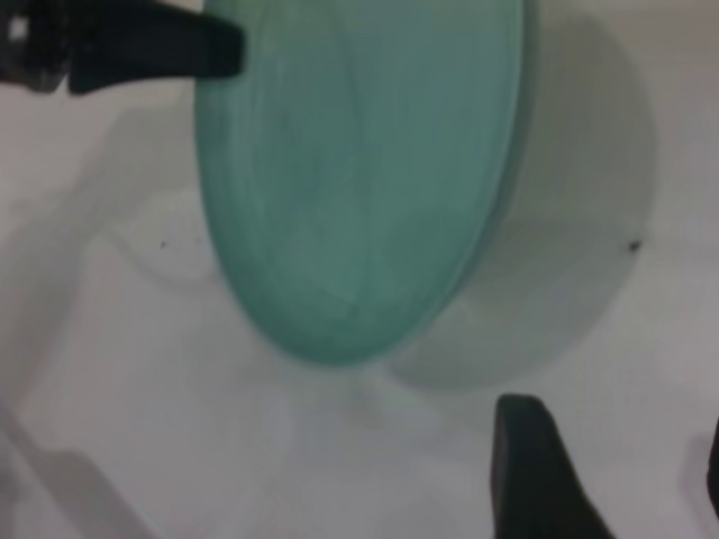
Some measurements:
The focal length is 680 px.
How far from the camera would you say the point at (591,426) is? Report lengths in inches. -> 9.8
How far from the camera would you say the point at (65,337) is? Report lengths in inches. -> 17.4
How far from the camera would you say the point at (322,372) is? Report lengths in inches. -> 12.7
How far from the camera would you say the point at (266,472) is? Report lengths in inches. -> 12.9
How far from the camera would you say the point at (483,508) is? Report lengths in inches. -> 10.4
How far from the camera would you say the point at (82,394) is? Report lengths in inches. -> 16.4
